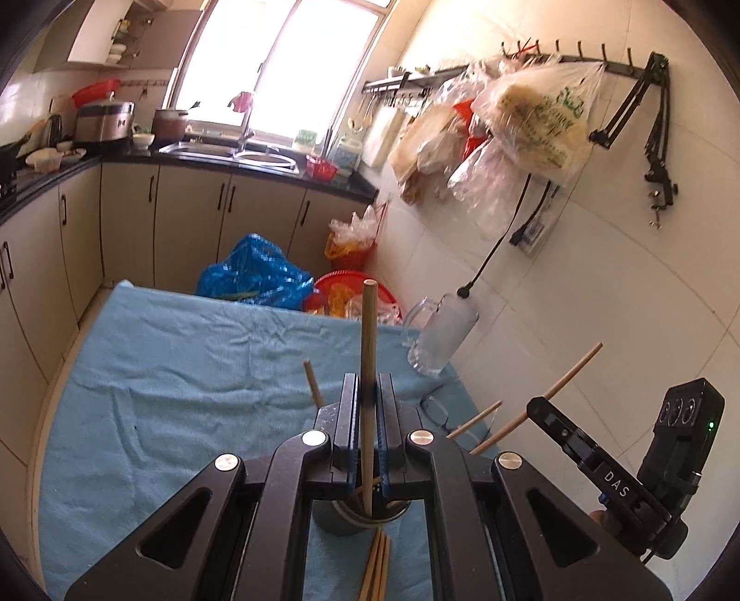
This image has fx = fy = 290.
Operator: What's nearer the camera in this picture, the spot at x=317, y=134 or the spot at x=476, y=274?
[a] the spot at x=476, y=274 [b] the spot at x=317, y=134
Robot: a
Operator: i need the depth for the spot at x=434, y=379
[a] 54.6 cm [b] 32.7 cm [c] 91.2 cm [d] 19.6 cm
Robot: a
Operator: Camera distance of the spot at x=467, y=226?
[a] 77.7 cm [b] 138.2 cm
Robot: a
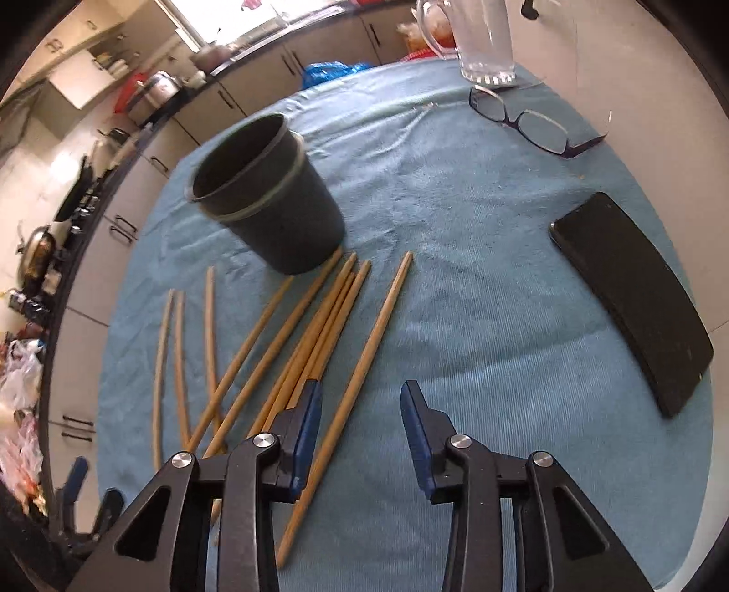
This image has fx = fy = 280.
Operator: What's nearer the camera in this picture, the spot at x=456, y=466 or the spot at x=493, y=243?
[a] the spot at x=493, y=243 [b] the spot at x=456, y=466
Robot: b
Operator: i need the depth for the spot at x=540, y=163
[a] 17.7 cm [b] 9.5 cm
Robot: a
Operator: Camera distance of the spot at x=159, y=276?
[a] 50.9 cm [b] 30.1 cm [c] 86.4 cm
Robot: b
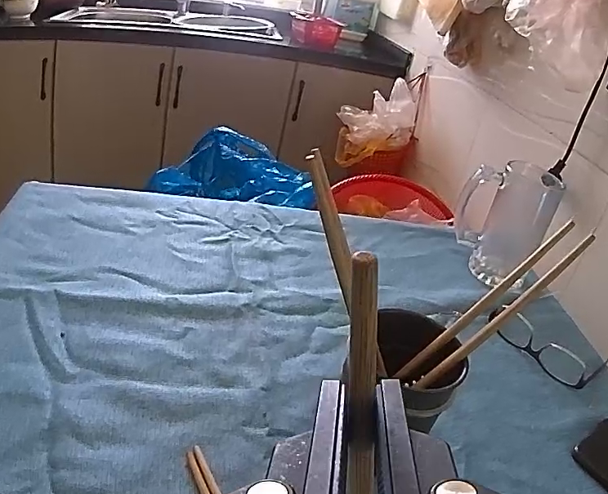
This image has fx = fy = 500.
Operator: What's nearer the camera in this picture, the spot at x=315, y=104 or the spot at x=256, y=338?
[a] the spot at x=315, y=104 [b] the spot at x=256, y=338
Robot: b
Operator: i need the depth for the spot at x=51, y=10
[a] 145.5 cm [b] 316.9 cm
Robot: a
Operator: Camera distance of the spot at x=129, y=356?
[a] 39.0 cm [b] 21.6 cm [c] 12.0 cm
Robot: a
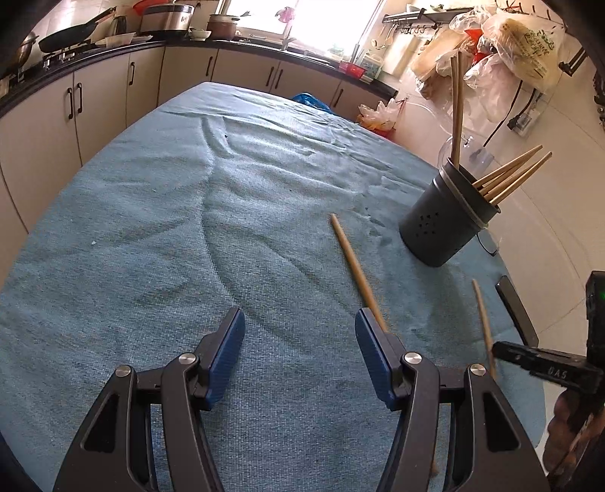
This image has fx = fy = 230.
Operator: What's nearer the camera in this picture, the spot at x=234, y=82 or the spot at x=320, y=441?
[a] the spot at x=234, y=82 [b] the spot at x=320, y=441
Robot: b
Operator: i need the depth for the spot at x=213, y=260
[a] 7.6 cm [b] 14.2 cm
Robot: b
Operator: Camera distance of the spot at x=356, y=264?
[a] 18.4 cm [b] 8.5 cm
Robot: a
